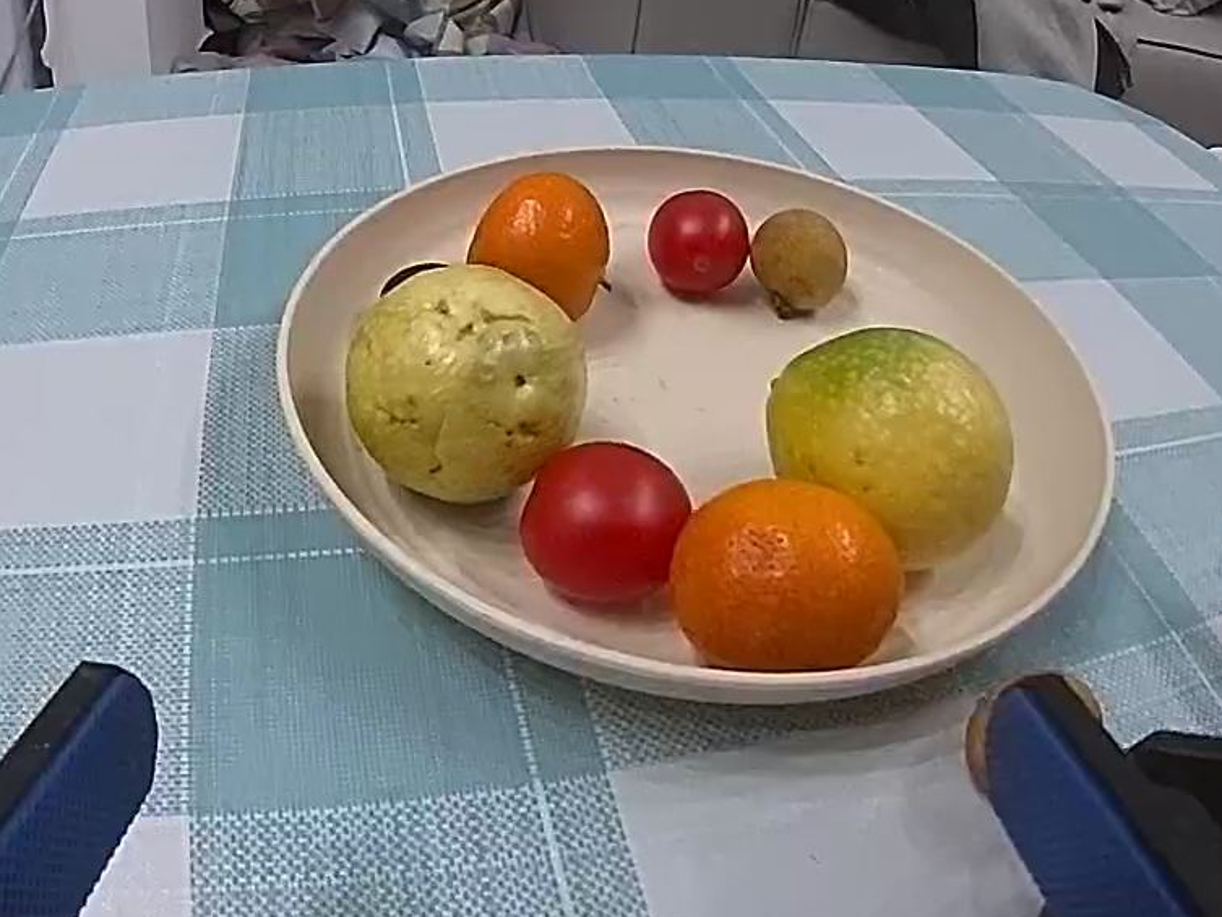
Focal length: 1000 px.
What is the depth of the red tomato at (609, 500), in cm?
18.4
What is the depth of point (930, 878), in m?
0.15
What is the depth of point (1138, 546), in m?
0.22
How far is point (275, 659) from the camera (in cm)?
18.1
